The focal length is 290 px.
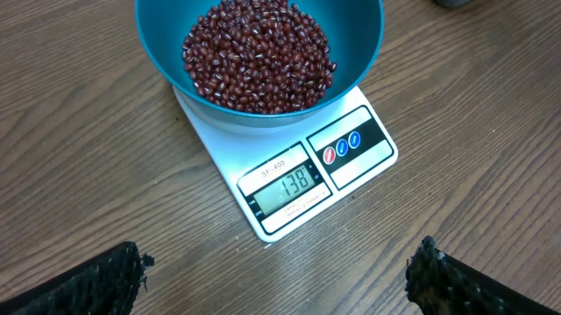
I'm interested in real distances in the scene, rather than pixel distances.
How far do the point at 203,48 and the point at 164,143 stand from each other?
9.4cm

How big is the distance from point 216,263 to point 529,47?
0.423m

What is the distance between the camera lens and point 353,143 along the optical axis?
0.855ft

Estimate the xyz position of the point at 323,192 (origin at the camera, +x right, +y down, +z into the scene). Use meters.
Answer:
(0.036, 0.030, 0.250)

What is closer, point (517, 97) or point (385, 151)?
point (385, 151)

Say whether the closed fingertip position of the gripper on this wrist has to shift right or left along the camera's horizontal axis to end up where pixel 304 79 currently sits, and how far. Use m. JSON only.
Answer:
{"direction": "right", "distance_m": 0.020}

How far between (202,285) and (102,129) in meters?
0.167

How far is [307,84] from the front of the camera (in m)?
0.232

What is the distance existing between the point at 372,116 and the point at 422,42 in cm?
13.0

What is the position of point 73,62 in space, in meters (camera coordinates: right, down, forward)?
(-0.203, -0.094, 0.275)

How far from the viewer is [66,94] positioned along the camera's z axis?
0.872 ft

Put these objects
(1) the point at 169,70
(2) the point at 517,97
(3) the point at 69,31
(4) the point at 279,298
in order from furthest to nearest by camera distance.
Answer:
(2) the point at 517,97
(3) the point at 69,31
(4) the point at 279,298
(1) the point at 169,70

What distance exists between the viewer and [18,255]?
0.749 feet

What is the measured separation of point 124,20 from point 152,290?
0.265 meters

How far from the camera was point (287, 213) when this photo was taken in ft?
0.794

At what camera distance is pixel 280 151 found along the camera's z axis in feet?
0.821

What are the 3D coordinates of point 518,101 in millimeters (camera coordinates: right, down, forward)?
(263, -63, 313)

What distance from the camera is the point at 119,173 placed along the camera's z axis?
25.2 cm

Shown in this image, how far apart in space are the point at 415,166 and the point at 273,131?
0.478 ft

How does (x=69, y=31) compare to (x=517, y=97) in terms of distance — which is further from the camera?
(x=517, y=97)

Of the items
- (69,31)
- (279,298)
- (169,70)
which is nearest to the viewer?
(169,70)

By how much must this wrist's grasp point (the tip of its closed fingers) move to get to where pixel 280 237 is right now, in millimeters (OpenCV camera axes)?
(0, 32, 143)

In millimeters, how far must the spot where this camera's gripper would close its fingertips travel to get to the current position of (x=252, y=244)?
160

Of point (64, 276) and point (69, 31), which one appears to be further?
point (69, 31)

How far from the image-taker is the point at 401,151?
0.284 m

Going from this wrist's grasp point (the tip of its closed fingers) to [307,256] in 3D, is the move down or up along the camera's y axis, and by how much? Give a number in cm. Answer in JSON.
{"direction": "down", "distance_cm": 5.3}

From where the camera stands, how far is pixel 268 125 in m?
0.202
